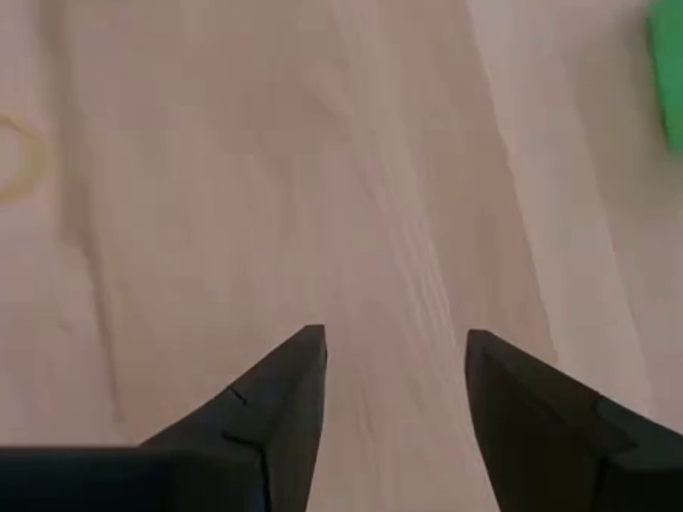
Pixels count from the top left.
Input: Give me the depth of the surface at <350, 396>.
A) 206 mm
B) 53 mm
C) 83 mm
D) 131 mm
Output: A
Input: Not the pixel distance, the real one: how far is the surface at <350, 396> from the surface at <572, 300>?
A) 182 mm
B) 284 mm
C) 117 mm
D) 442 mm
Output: C
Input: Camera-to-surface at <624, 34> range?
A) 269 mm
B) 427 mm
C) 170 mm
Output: A
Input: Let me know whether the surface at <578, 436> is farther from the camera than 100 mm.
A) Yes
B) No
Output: B
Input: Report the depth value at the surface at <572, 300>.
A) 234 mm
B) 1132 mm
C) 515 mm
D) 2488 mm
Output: A
